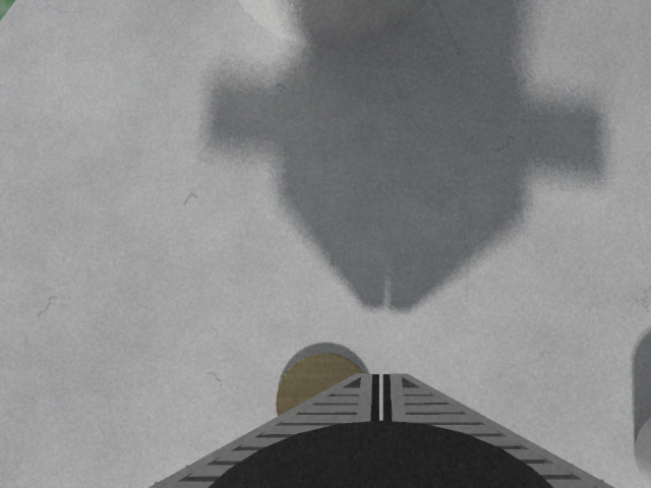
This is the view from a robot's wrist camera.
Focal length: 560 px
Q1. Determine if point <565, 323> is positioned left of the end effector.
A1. No

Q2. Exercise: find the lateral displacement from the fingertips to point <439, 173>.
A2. 16 millimetres to the right.

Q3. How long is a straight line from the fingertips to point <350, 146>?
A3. 66 millimetres away.

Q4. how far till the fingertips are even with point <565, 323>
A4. About 19 millimetres along the axis.

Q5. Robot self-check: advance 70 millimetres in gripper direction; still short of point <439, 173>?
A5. No

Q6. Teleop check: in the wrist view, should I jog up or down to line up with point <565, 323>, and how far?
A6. Go 7 millimetres up.

